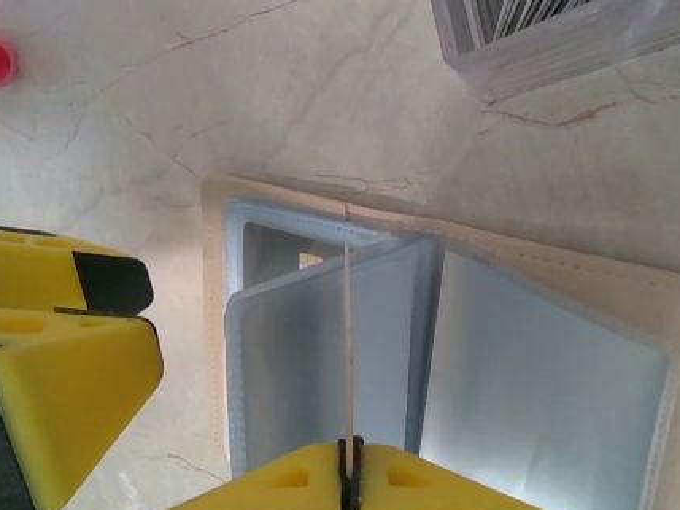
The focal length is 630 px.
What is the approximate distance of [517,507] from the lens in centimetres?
7.0

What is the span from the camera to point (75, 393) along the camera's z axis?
0.120 m

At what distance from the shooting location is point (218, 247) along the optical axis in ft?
0.692

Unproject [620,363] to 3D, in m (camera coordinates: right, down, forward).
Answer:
(0.060, 0.023, 0.134)

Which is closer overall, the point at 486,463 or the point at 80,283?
the point at 486,463

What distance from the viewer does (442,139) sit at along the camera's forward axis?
0.152 m

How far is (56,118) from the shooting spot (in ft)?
0.835

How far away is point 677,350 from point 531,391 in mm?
32

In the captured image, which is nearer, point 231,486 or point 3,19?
point 231,486

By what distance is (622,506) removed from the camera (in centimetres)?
14.0

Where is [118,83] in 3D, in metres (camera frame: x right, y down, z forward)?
(-0.080, -0.062, 0.224)

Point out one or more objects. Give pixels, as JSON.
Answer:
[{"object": "thin card", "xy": [347, 321]}]

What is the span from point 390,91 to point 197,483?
0.178m

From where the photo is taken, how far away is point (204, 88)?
0.198 metres

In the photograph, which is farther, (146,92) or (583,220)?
(146,92)

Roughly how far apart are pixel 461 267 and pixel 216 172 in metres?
0.090

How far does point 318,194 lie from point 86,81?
11.8cm

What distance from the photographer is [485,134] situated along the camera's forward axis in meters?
0.144
